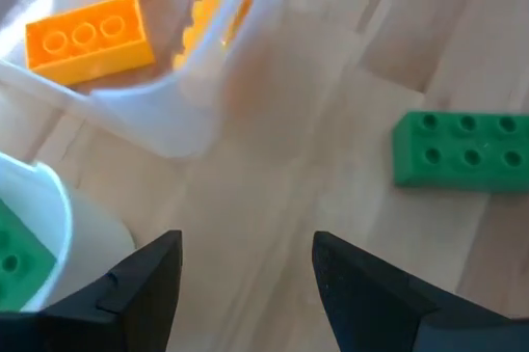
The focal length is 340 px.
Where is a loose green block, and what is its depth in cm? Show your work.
Pixel: (472, 151)
Endpoints: (471, 191), (473, 113)
Span in the image = √((473 - 471)² + (191 - 113)²) = 78 px
Real span ≈ 3.6 cm
Depth = focal length · real span / span in the image = 340 · 3.6 / 78 = 15.7 cm
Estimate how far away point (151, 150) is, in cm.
18.2
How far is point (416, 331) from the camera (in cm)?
6.0
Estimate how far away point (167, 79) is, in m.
0.101
